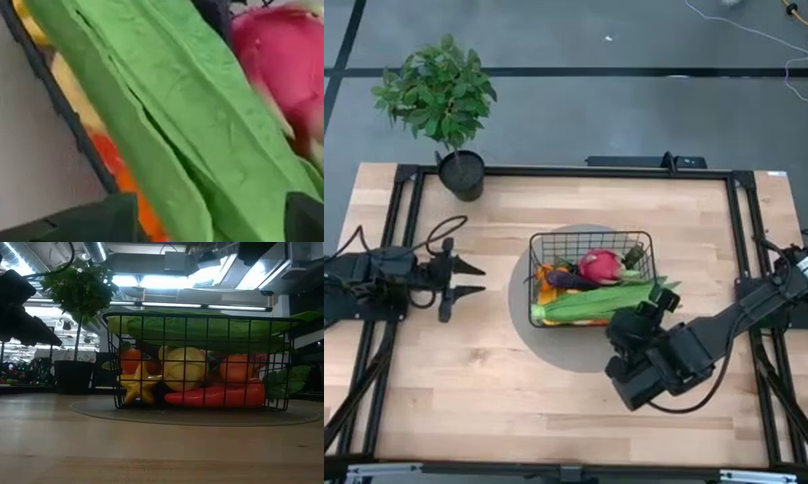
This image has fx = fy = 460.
Of the pink dragon fruit at (304,64) and the surface at (232,88), which has the smaller depth?
The surface at (232,88).
Of the surface at (299,53) and the surface at (66,136), which has the smaller depth?
The surface at (299,53).
Of the surface at (28,175) and the surface at (312,151), which has the smaller depth?
The surface at (312,151).
